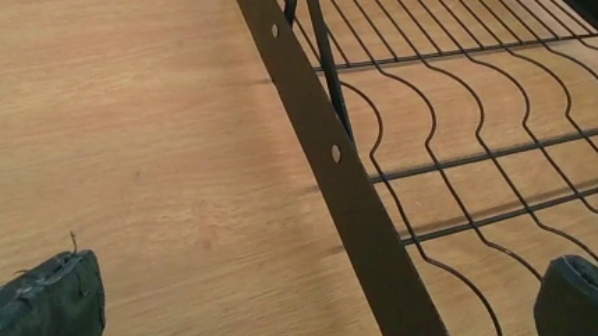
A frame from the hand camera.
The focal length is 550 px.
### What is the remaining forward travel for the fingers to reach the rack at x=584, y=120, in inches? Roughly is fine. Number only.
10

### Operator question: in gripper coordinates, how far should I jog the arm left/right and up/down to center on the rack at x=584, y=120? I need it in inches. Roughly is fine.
right 7 and down 4

